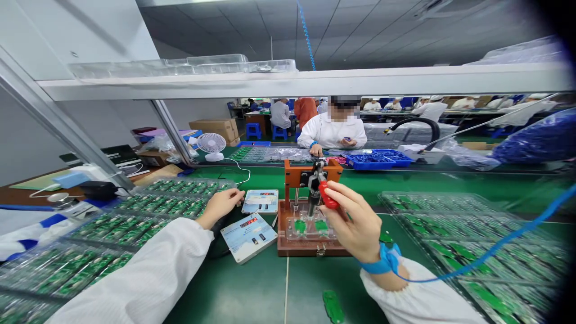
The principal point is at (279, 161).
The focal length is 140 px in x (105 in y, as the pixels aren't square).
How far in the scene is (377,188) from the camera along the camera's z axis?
92.4 cm

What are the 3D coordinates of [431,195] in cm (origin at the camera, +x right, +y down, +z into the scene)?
(59.0, 17.3, 54.7)

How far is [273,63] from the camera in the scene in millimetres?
262

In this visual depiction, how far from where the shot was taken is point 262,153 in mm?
991

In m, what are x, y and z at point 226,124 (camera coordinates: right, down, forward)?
(-0.798, -0.752, 2.114)

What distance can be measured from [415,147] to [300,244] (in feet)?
3.392

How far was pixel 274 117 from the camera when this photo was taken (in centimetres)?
334.8

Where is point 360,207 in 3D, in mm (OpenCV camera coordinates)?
(106, 79, 185)

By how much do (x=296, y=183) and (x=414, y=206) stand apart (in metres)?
0.480

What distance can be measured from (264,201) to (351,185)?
2.021ft

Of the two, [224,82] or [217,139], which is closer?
[224,82]

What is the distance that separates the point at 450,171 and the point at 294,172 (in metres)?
1.279

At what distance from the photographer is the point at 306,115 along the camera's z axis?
262.8 cm

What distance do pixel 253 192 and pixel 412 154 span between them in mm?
959

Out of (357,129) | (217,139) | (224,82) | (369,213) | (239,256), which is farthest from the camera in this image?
(357,129)

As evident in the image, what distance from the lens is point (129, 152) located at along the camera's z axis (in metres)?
0.703

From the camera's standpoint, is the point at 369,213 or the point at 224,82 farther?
the point at 224,82

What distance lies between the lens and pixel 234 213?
481 millimetres

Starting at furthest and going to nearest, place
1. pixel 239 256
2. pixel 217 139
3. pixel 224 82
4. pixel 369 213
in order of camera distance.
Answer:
pixel 217 139 → pixel 239 256 → pixel 224 82 → pixel 369 213

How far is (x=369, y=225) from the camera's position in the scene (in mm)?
180

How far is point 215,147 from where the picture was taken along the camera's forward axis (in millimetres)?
897

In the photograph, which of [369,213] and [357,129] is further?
[357,129]

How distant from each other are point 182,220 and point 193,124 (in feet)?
7.491
